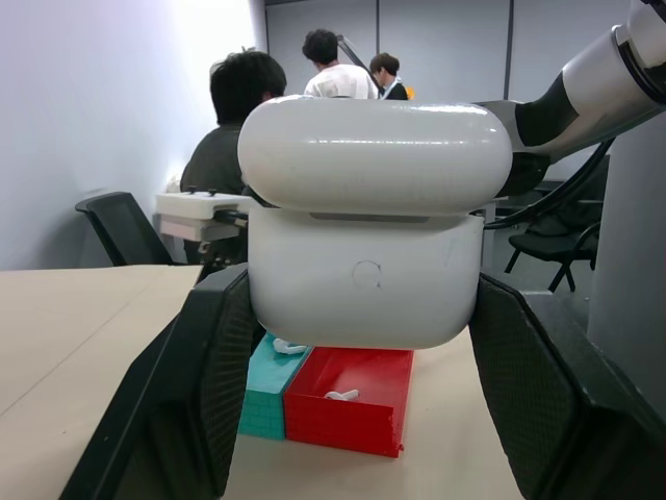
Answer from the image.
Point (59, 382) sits 38.5cm from the camera.
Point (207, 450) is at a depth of 6.4cm.
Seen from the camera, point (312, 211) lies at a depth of 8.3cm.
